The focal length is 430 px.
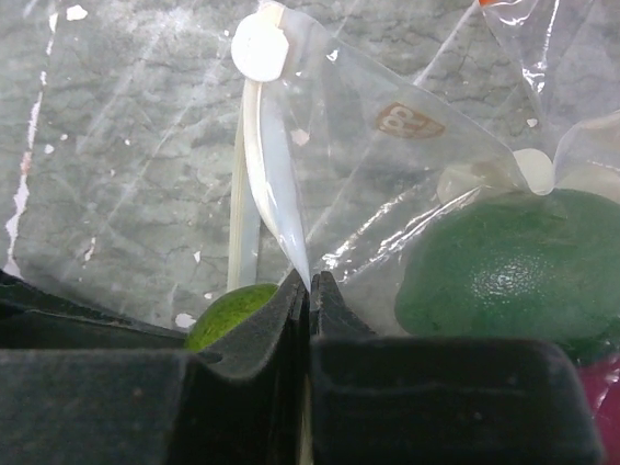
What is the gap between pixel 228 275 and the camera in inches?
7.45

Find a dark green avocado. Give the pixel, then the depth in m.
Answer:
[530, 263], 0.136 m

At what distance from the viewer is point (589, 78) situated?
0.566ft

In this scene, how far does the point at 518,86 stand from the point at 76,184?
19.5 centimetres

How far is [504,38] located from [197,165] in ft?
0.460

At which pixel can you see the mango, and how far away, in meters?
(228, 313), 0.146 meters

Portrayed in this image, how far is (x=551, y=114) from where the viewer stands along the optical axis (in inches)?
6.87

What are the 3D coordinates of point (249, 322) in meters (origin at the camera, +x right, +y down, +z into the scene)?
(-0.013, 0.020, 0.097)

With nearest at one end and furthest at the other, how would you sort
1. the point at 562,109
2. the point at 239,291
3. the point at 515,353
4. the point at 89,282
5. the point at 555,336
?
the point at 515,353
the point at 555,336
the point at 239,291
the point at 562,109
the point at 89,282

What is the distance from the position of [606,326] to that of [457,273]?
1.93 inches

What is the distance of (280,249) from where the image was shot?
18.6 centimetres

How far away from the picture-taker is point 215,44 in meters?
0.185

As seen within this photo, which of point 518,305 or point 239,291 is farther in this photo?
point 239,291

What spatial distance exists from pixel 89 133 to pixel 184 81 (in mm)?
48

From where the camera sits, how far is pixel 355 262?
18.3 cm

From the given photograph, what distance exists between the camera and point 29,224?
0.196 meters

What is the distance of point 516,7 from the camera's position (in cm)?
17.3

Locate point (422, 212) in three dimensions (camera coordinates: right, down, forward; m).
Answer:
(0.047, -0.009, 0.180)

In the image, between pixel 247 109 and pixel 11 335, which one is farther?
pixel 247 109
